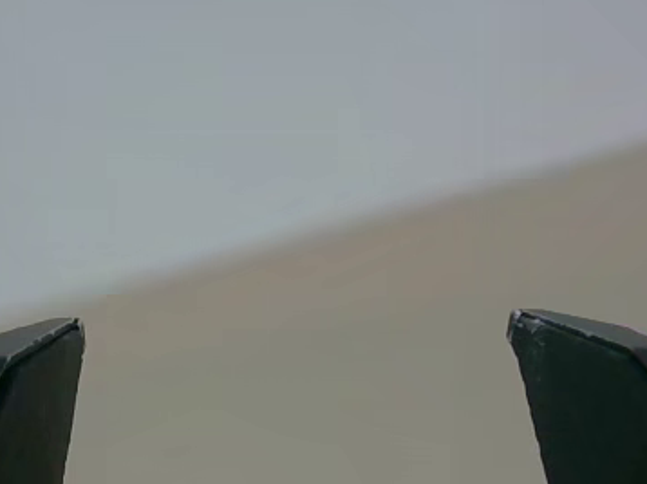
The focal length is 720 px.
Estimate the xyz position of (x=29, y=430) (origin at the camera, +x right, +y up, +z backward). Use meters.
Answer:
(-0.032, -0.021, -0.074)

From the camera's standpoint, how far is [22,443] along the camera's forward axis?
0.234 ft

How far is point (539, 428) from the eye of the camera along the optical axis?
0.329 feet

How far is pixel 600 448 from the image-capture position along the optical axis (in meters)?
0.085

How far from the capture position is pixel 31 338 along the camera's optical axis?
0.271 feet

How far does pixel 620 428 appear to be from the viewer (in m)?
0.081

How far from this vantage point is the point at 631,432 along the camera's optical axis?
3.12 inches

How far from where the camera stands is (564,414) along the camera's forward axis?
0.094m

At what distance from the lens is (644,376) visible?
7.8 cm

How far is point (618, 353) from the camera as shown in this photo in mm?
82
